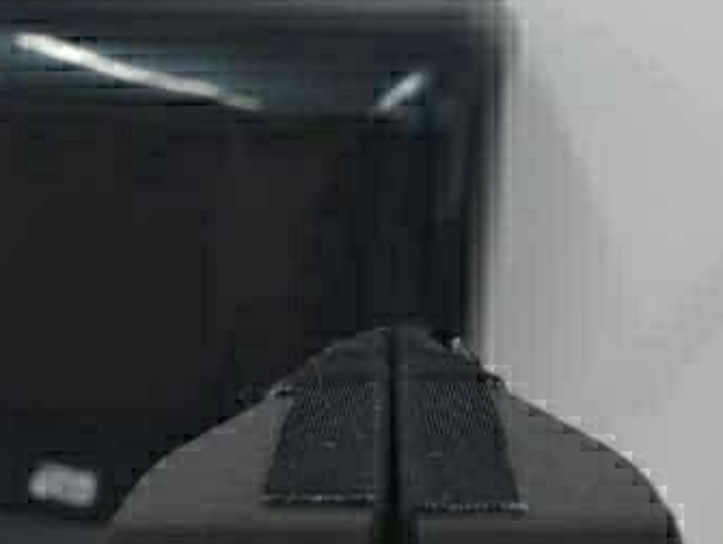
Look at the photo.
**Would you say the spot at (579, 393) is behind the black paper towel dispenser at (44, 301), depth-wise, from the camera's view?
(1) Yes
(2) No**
1

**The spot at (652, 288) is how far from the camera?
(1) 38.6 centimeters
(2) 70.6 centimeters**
2

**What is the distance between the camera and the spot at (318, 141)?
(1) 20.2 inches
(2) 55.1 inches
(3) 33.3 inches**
1

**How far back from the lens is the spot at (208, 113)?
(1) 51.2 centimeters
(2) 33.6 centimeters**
1

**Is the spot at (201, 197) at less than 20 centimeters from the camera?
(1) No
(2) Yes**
1

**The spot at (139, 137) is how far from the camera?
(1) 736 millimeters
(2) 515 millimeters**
2

